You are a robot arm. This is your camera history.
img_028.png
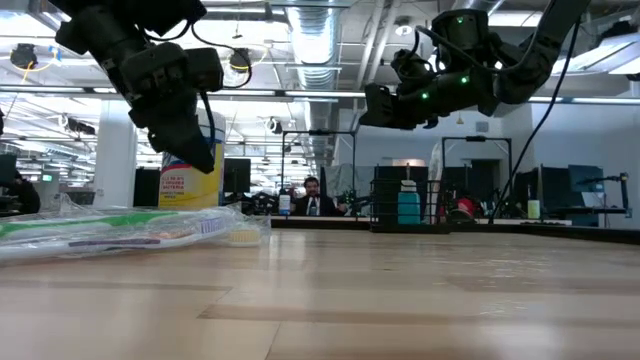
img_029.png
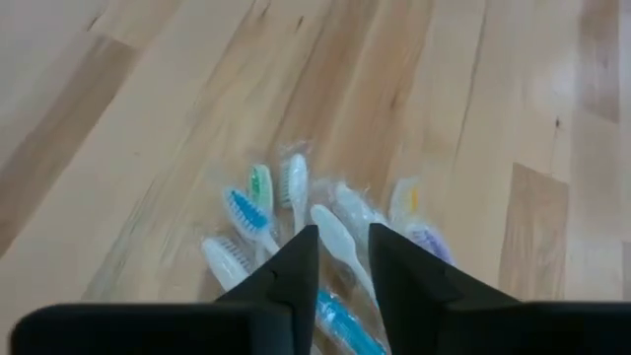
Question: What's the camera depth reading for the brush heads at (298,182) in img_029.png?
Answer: 18.1 centimeters

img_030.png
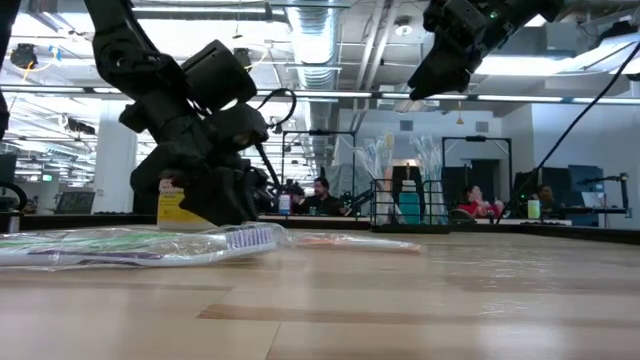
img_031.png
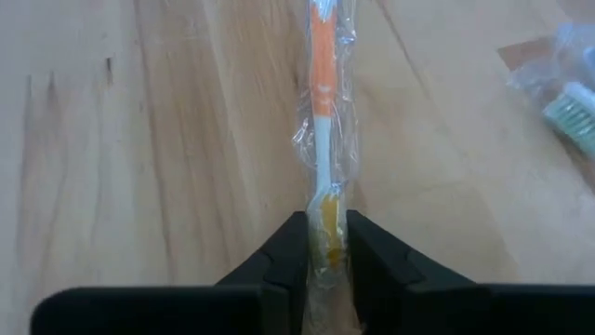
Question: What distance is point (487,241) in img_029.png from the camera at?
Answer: 20.2 centimeters

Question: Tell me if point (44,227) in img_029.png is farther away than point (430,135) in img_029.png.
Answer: nope

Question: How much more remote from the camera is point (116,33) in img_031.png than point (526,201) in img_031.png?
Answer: 3.4 centimeters

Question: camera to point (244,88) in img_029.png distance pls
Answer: 20.8 centimeters

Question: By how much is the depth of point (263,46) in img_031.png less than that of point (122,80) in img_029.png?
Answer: 5.1 centimeters

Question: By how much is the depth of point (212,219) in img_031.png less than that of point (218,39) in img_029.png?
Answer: 10.3 centimeters

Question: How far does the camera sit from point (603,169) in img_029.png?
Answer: 23.7 centimeters

